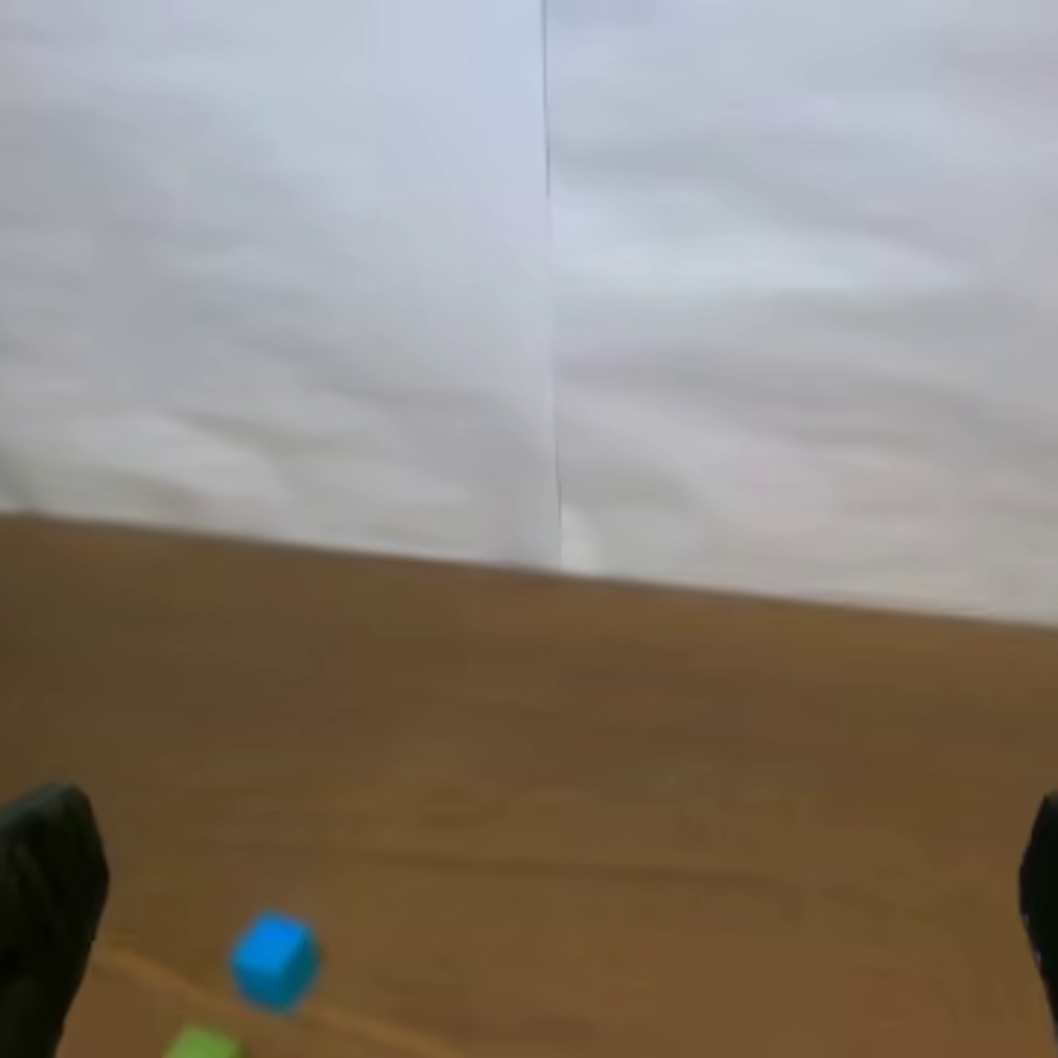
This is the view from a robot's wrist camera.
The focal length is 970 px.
Q: will need to grip the blue cube, how wide is it
A) 62 mm
B) 36 mm
A: B) 36 mm
